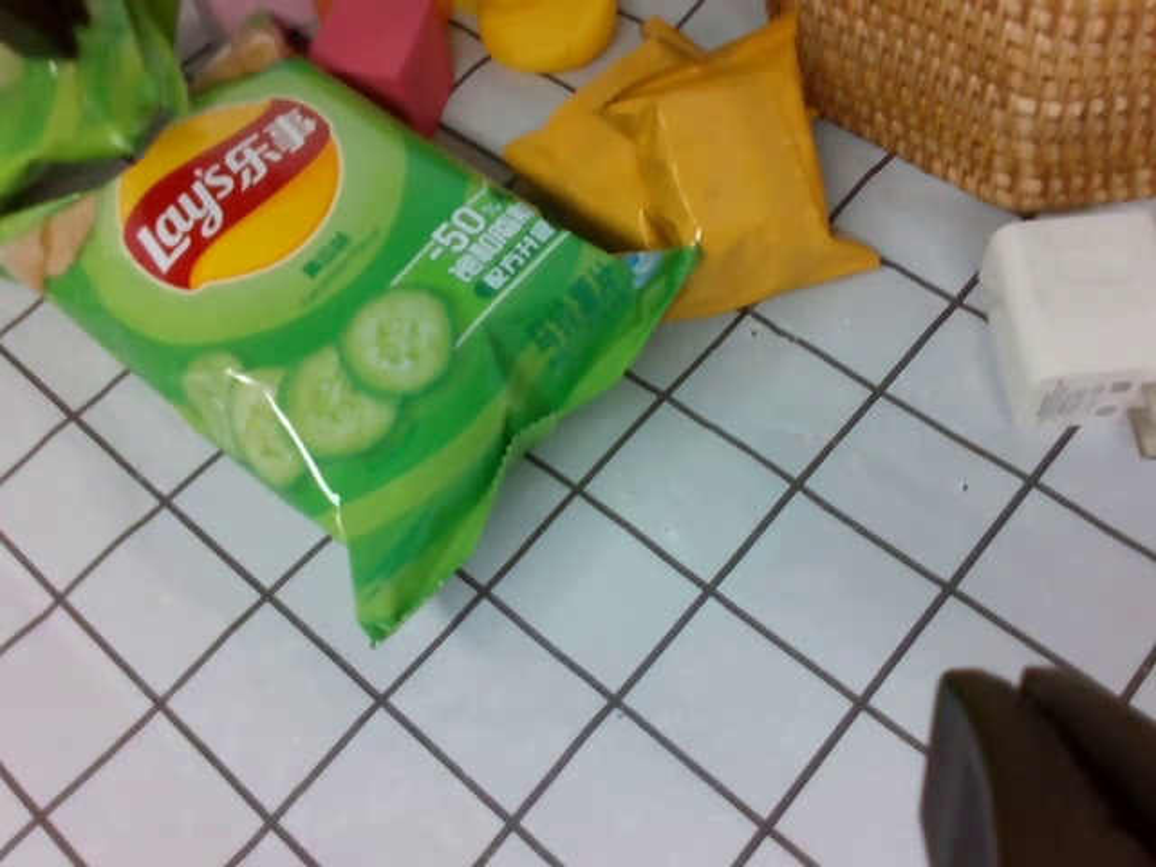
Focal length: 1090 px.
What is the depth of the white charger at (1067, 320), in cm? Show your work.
Real size ~ 5.8 cm
Endpoints: (1067, 217), (1067, 425)
Size in the image = 425 - 217 = 208 px
Distance = focal length * real size / size in the image = 1090 * 5.8 / 208 = 30.4 cm
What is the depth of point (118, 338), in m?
0.311
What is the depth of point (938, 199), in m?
0.352
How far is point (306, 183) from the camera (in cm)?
31.1
